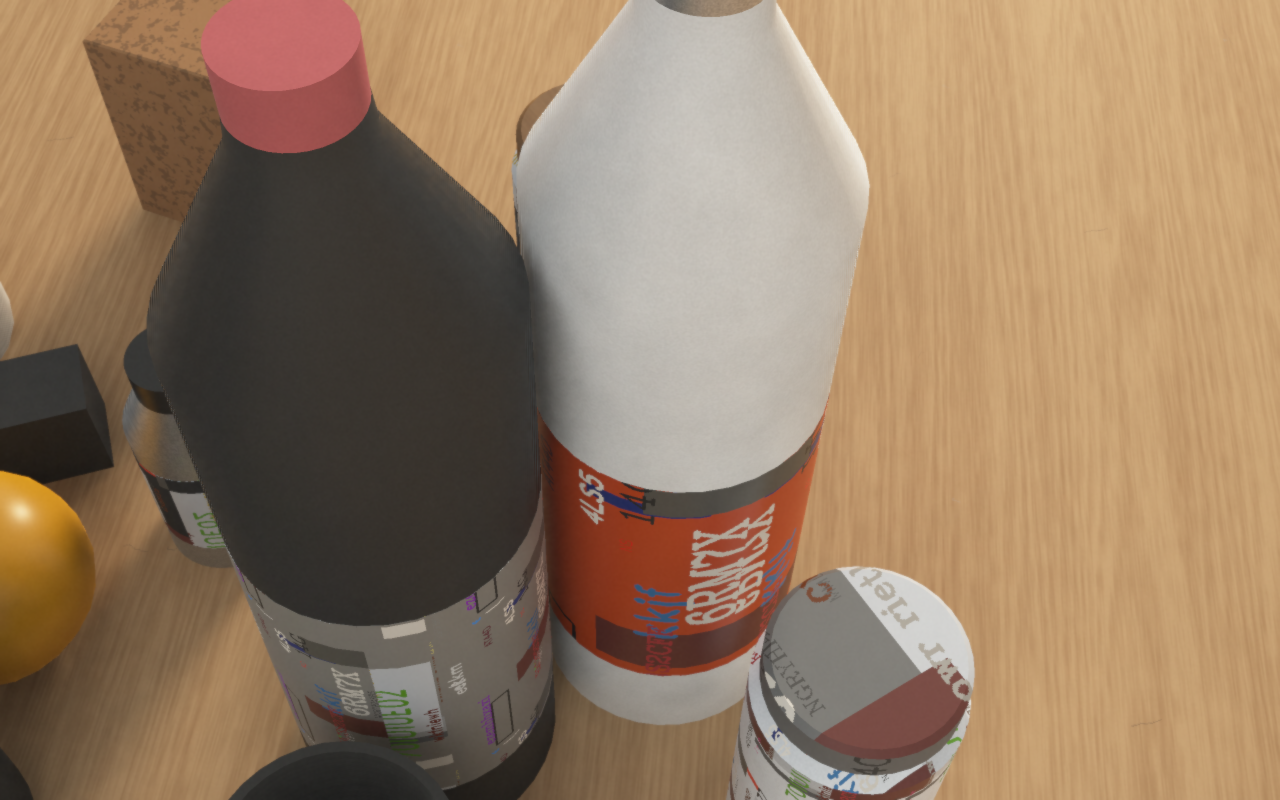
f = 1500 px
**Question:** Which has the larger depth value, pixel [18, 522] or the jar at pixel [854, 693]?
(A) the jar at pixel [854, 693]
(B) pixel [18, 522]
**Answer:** B

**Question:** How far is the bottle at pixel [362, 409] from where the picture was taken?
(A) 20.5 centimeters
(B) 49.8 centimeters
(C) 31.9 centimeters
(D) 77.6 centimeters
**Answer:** C

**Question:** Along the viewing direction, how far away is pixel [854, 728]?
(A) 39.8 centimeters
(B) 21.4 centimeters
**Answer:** A

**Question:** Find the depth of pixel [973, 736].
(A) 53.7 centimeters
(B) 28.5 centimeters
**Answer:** A

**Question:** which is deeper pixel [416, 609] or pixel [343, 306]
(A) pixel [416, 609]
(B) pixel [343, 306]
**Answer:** A

